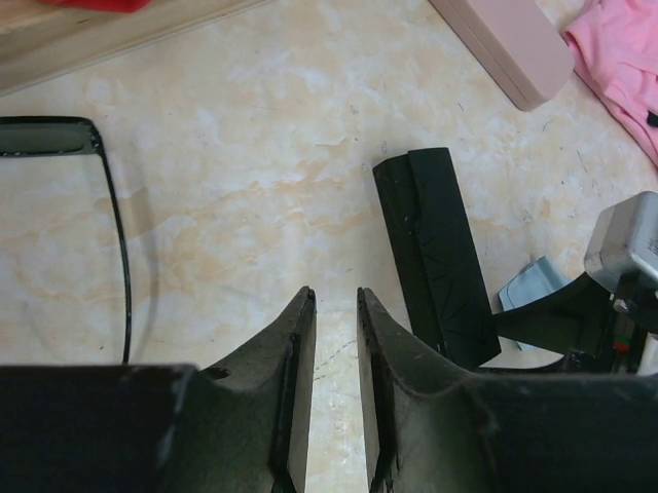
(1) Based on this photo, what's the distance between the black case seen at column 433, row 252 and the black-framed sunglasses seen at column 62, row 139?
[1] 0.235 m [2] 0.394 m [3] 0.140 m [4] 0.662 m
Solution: 1
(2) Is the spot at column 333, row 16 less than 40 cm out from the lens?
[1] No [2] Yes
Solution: 2
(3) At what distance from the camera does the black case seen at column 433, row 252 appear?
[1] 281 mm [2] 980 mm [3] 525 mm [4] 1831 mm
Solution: 1
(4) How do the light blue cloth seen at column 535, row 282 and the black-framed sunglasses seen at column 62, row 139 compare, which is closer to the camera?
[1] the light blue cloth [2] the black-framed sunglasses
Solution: 2
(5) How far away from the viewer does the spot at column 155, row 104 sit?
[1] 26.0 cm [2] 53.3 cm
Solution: 1
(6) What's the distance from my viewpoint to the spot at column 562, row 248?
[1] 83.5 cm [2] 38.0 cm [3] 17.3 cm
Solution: 2
